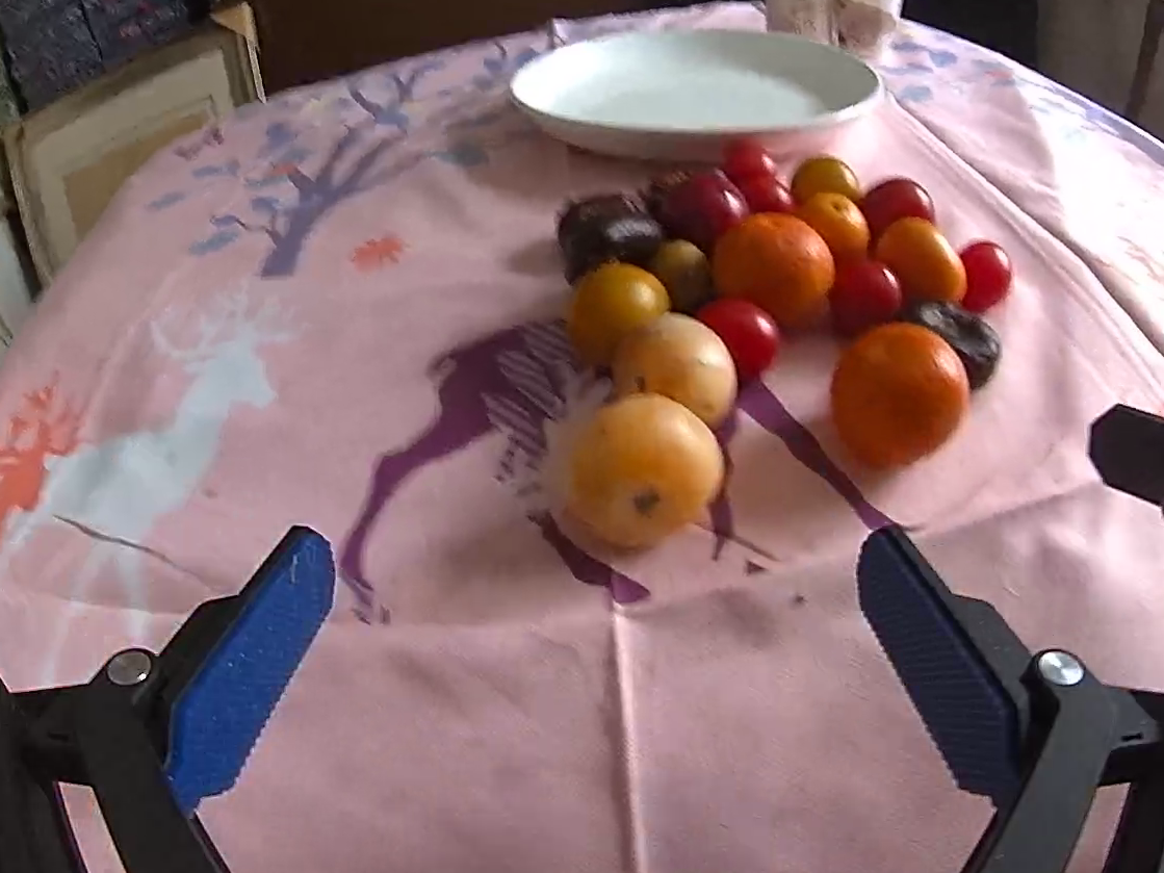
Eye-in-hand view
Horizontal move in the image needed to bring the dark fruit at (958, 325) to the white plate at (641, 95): left.
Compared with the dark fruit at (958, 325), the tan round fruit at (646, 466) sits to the left in the photo.
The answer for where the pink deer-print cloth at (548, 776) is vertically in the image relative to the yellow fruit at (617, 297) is down.
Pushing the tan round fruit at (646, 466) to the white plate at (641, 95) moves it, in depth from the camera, farther
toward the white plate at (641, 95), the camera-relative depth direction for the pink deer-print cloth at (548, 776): farther
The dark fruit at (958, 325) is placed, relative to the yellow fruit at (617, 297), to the right in this shot.
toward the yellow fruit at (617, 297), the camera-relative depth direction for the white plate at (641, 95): closer
